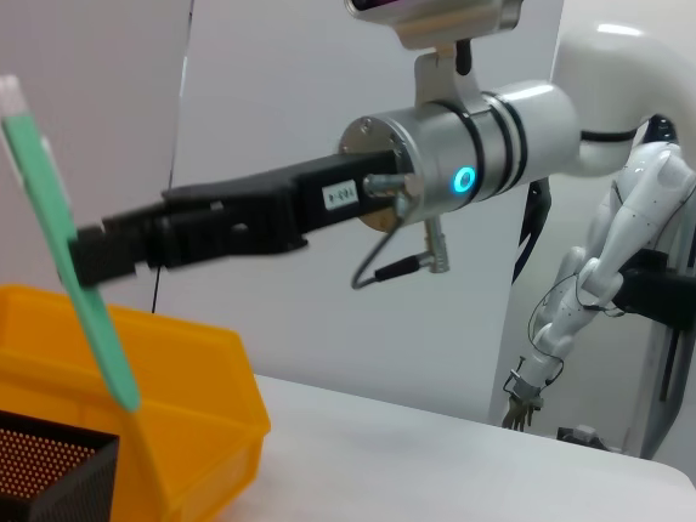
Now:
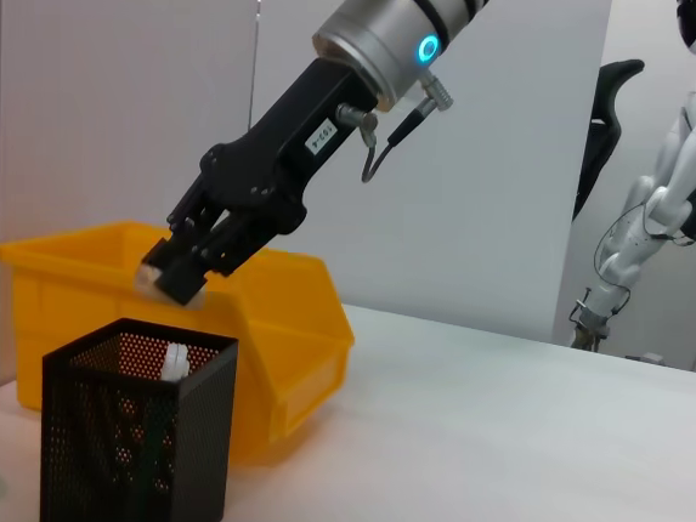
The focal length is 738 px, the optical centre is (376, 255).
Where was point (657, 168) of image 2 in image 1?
[589, 239]
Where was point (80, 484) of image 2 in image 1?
out of view
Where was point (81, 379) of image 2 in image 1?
out of view
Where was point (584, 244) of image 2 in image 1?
[518, 312]
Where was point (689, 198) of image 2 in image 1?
[620, 270]
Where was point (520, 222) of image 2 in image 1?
[456, 293]
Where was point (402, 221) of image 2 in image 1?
[332, 288]
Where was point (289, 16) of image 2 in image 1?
[218, 69]
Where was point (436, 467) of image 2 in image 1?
out of view
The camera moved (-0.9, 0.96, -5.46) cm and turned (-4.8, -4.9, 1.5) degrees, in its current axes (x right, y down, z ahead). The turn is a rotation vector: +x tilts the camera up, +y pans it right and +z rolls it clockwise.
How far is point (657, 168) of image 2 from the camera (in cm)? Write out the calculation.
Match in image 1: (589, 239)
Lens distortion: small
Corrected for the turn = (589, 239) rotated by (4.8, 4.9, -1.5) degrees = (659, 169)
Disparity in x = 659 - 657 = 2 px, too small to triangulate
Depth by eye: about 216.5 cm
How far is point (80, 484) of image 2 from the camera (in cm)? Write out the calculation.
Match in image 1: out of view, so can't triangulate
Depth by eye: about 36.4 cm
